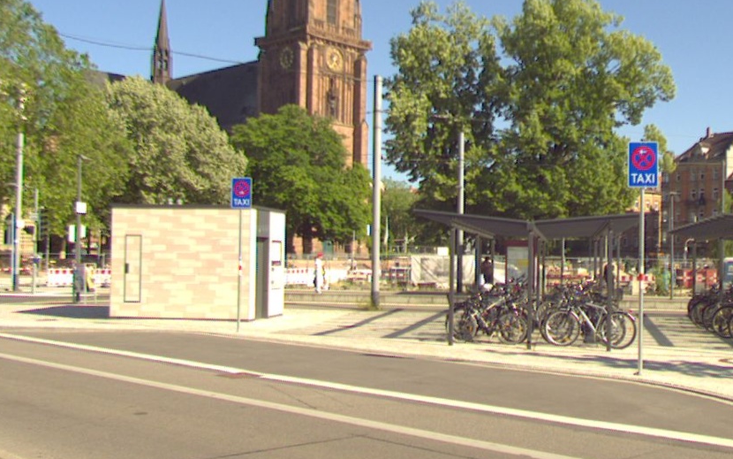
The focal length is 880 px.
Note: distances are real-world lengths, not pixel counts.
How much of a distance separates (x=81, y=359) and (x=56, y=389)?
13.7ft

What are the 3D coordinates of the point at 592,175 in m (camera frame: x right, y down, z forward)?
(14.95, -3.46, 56.91)

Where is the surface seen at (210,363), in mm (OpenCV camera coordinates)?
(-2434, 2067, 14382)

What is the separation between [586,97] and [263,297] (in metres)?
40.5

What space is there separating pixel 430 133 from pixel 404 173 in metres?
4.16

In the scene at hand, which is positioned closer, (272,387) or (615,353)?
(272,387)

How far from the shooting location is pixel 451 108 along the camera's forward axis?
203 ft

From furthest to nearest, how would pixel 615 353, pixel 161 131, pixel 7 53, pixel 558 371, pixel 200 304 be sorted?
pixel 161 131, pixel 7 53, pixel 200 304, pixel 615 353, pixel 558 371

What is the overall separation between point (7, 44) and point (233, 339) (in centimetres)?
5518

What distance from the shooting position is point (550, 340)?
1675cm

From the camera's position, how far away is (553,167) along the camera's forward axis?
6109 cm

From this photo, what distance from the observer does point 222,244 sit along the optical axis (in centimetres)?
2269

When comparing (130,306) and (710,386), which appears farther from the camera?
(130,306)

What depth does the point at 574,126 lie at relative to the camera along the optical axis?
5752 cm

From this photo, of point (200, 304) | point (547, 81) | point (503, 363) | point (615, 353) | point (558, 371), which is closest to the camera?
point (558, 371)

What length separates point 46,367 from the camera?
44.4 ft

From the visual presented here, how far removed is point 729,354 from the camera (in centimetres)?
1594

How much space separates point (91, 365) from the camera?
1382 cm

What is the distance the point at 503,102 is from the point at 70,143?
3337cm

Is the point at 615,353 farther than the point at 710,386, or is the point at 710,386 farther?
the point at 615,353

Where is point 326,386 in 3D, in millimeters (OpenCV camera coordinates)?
(-487, 1949, 11404)

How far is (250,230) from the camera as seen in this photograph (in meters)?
22.7

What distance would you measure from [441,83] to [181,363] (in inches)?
2225
